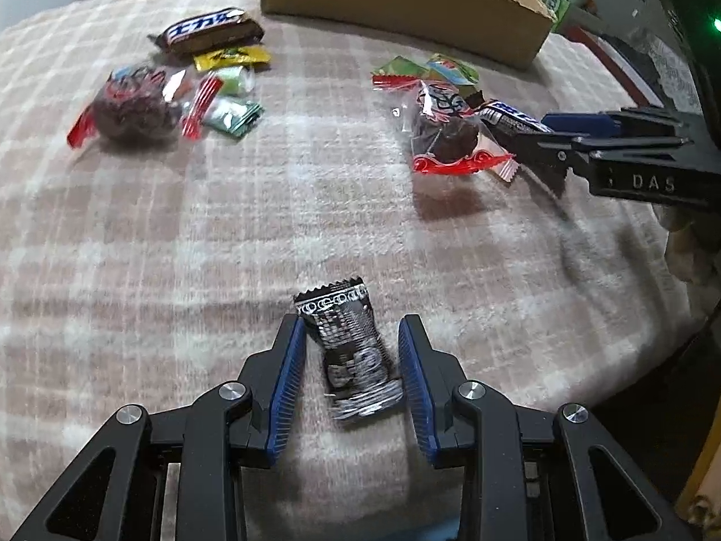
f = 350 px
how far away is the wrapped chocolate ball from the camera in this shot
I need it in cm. 13.4
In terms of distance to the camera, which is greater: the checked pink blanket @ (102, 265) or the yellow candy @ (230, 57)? yellow candy
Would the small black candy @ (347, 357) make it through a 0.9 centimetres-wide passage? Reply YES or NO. NO
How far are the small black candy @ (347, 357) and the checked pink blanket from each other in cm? 10.6
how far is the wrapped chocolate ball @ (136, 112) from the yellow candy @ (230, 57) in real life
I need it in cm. 8.0
